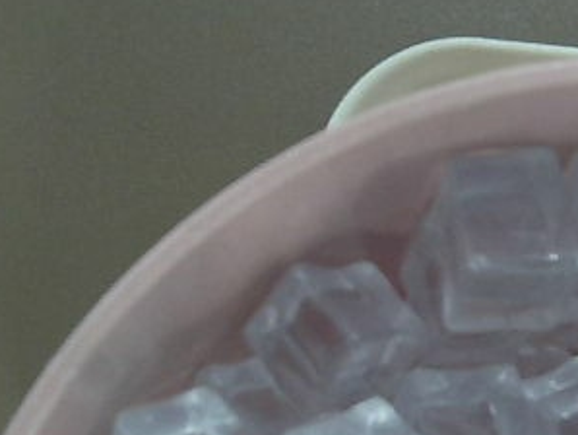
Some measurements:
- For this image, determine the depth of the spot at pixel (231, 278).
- approximately 14.5 cm
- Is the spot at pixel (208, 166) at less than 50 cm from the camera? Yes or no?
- yes
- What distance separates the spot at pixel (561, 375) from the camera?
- approximately 15.5 cm
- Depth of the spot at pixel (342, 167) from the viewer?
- approximately 13.3 cm
